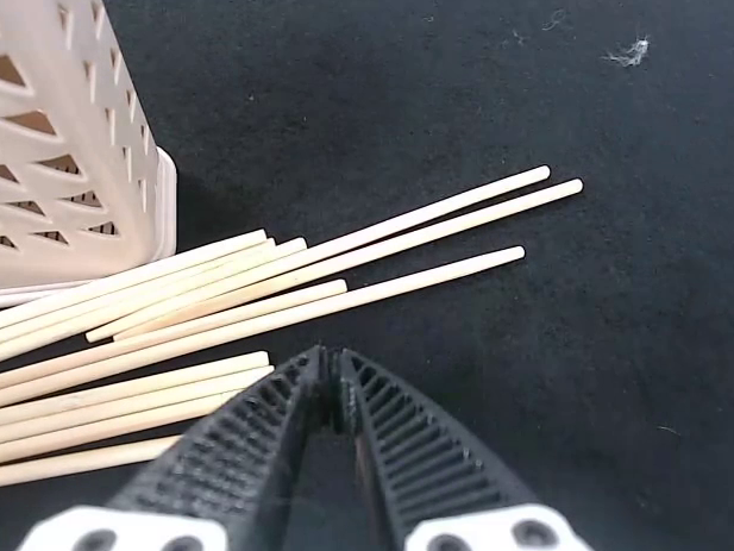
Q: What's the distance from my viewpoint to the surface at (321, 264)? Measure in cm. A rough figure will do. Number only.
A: 20
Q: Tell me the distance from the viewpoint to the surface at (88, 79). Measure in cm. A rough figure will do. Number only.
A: 14
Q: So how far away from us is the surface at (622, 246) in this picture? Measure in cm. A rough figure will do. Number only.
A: 21
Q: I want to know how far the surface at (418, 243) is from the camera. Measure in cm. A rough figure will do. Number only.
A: 21
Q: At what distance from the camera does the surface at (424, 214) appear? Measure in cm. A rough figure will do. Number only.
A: 21
